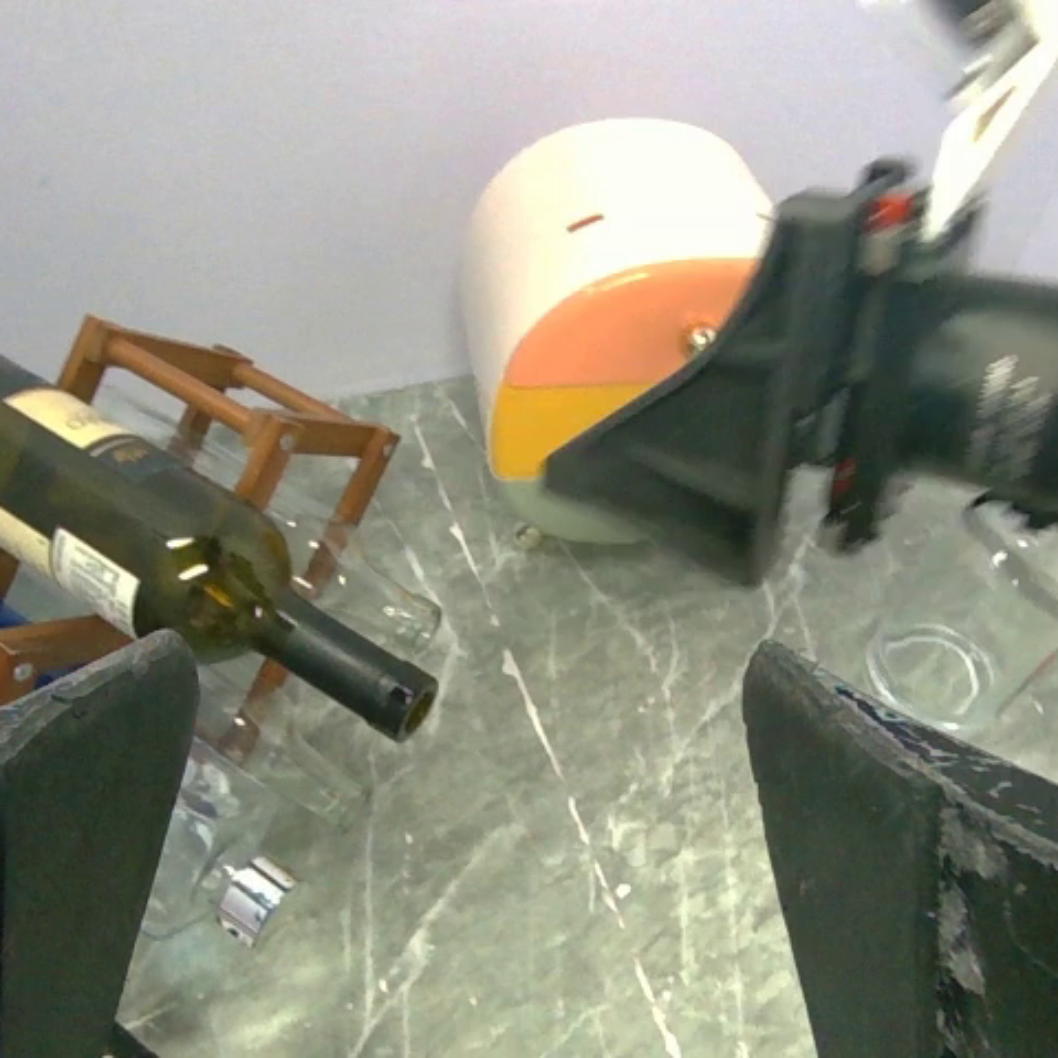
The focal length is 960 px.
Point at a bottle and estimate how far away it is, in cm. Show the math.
Position in the image: (148, 541)
Endpoints: (105, 619), (194, 472)
Apparent span = sqrt((194 - 105)^2 + (619 - 472)^2) = 172 px
True span: about 7.0 cm
Depth = focal length * true span / apparent span = 960 * 7.0 / 172 = 39.1 cm
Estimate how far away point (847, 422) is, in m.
0.240
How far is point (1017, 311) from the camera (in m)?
0.229
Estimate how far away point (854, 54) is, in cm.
71.8
